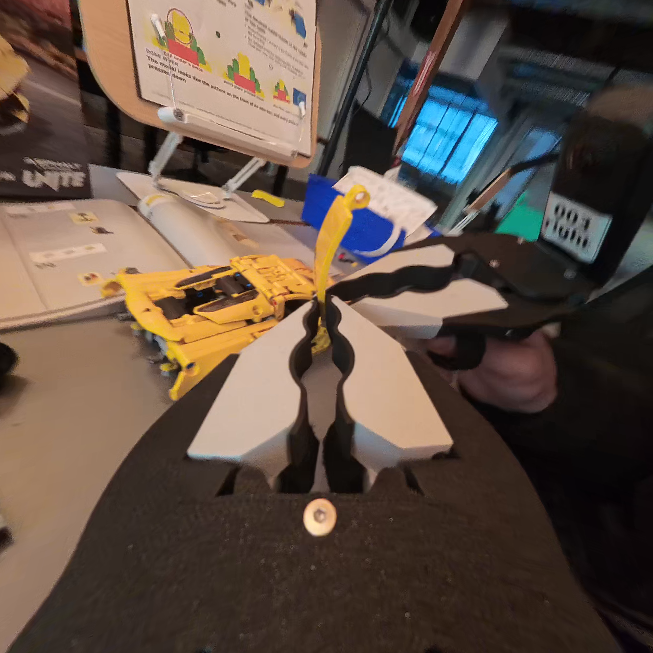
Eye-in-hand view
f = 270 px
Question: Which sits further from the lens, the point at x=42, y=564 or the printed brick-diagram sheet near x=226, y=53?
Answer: the printed brick-diagram sheet near x=226, y=53

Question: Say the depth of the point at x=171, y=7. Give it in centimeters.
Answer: 32 cm

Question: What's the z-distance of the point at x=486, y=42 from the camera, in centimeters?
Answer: 422 cm

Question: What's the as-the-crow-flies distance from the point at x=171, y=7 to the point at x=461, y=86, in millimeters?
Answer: 6396 mm

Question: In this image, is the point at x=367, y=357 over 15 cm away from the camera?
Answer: no

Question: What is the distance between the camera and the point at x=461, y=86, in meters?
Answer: 4.78 m

